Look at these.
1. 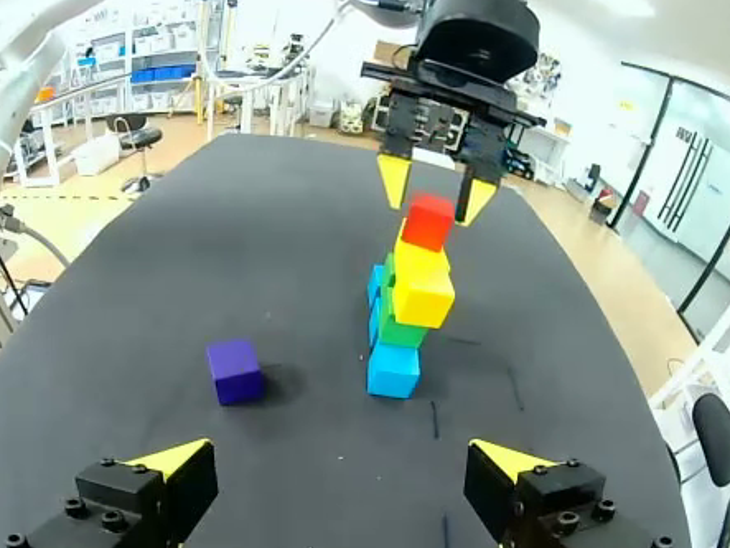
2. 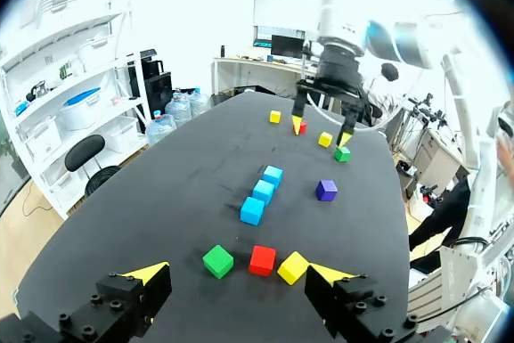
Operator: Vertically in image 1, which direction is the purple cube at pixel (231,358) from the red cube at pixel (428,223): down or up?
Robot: Down.
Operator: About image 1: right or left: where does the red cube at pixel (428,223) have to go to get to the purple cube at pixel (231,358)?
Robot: Left.
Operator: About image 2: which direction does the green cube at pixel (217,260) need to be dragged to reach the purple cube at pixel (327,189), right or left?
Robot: Right.
